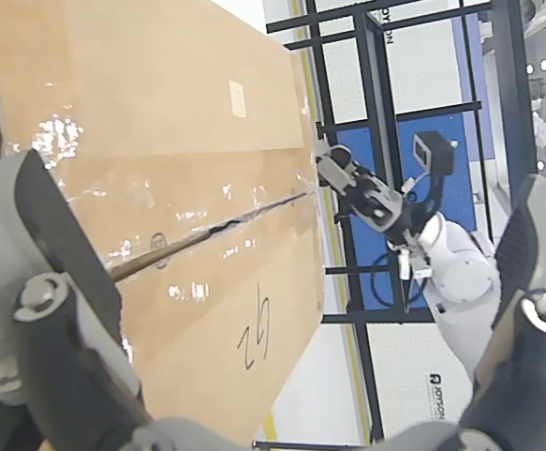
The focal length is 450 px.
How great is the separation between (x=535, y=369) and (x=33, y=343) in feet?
0.275

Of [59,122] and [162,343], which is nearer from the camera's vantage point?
[59,122]

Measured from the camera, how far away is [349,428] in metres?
3.272

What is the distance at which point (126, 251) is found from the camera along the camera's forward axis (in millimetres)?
158

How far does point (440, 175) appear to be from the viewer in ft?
1.657

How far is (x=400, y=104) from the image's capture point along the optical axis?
10.046 ft

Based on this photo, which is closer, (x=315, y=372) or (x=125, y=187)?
(x=125, y=187)

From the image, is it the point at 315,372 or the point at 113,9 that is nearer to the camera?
the point at 113,9

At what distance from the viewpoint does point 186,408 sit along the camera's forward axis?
19.0 centimetres

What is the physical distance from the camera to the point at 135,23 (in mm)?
165

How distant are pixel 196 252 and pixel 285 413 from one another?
2.385 metres

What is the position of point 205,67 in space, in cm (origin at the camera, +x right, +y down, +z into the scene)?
(-3.3, -7.7, 21.5)

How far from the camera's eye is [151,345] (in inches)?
6.66

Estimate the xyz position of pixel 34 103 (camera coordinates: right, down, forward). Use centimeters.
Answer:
(-6.6, -3.3, 12.3)

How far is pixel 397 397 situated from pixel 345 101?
2.315 metres

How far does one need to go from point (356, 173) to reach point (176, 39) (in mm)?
420

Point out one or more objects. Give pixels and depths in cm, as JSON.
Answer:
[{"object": "box", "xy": [127, 102], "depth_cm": 15.8}]

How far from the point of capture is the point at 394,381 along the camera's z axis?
11.717 ft
